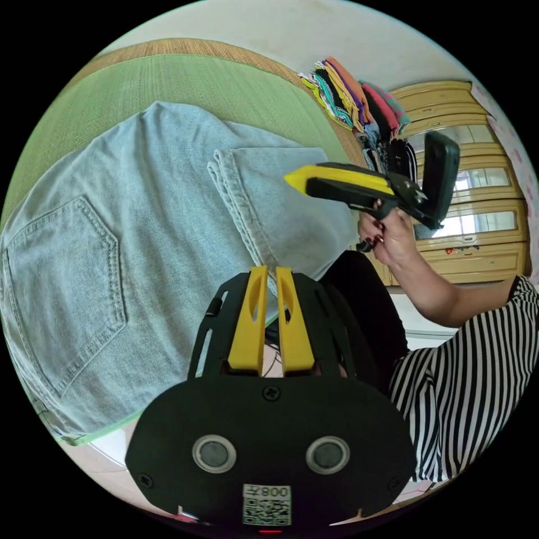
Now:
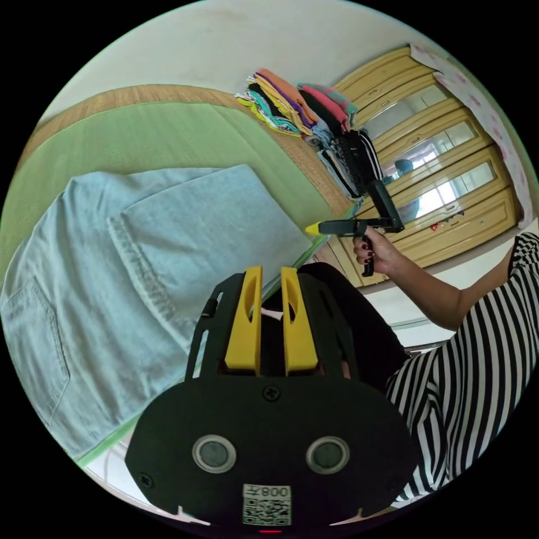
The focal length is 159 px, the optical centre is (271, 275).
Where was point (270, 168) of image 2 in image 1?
[333, 156]
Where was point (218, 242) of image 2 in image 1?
[305, 211]
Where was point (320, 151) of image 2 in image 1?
[365, 149]
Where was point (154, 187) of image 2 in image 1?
[253, 141]
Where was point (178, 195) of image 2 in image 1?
[275, 157]
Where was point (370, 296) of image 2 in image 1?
hidden
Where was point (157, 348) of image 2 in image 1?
hidden
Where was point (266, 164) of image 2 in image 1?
[330, 151]
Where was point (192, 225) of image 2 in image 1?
[287, 190]
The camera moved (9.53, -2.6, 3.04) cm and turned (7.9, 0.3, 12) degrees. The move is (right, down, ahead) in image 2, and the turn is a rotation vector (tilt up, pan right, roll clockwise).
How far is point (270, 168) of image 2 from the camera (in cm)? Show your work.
Same point in image 1: (333, 156)
Lens distortion: too large to triangulate
Depth by eye ≈ 33.0 cm
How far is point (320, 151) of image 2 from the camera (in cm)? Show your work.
Same point in image 1: (365, 149)
Lens distortion: too large to triangulate
Depth by eye ≈ 61.3 cm
